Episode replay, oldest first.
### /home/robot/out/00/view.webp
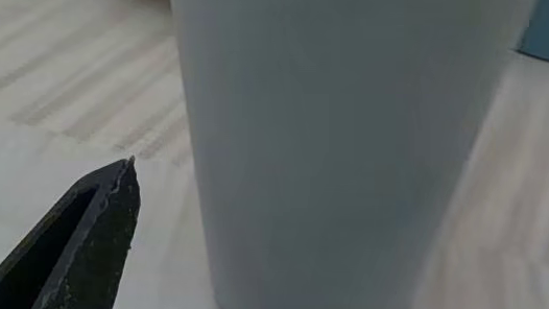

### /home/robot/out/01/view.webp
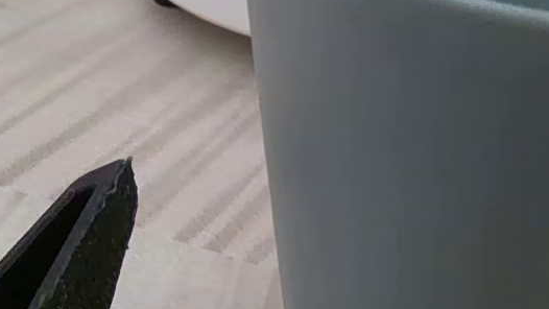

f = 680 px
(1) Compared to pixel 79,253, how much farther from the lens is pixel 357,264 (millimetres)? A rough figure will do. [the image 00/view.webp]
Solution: 65
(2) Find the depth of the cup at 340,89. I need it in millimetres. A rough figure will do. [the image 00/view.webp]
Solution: 136
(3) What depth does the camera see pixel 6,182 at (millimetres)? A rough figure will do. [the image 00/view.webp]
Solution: 256
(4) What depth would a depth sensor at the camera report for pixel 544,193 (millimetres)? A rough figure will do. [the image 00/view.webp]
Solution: 255
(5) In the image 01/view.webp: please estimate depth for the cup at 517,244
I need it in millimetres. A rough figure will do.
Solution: 76
